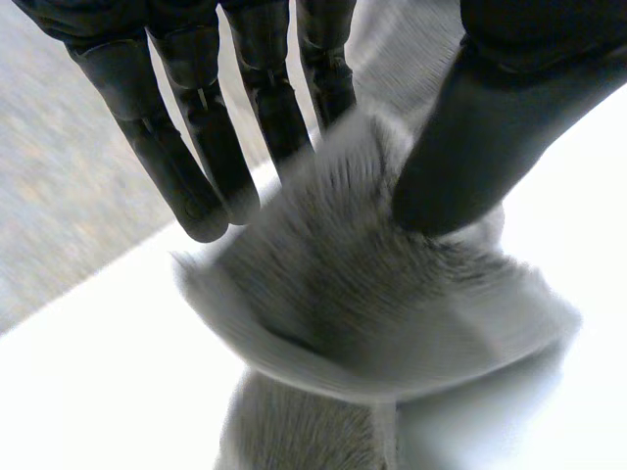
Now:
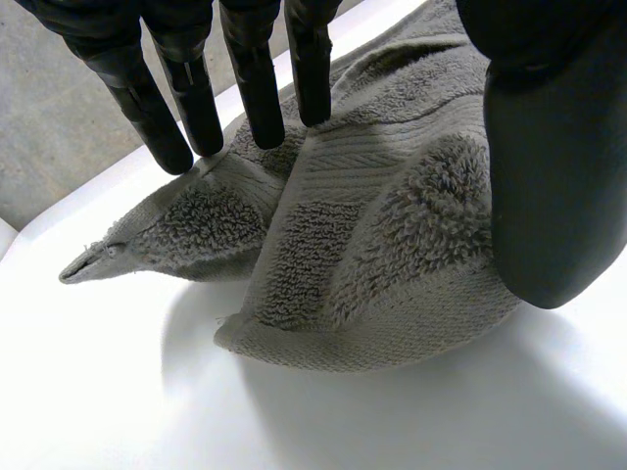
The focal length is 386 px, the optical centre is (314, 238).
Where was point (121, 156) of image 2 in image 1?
[67, 290]
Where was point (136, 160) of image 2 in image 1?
[81, 298]
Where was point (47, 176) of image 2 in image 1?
out of view
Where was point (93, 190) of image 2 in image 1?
[28, 335]
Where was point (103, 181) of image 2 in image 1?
[41, 323]
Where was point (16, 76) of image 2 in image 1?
out of view
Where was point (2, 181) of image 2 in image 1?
out of view
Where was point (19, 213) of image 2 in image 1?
out of view
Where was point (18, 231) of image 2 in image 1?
out of view
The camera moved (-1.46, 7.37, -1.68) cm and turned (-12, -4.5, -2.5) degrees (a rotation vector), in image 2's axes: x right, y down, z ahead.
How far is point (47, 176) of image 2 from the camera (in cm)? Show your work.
Same point in image 1: out of view, so can't triangulate
Estimated depth ≈ 59.6 cm
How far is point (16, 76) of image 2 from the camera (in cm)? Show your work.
Same point in image 1: out of view, so can't triangulate
Estimated depth ≈ 53.2 cm
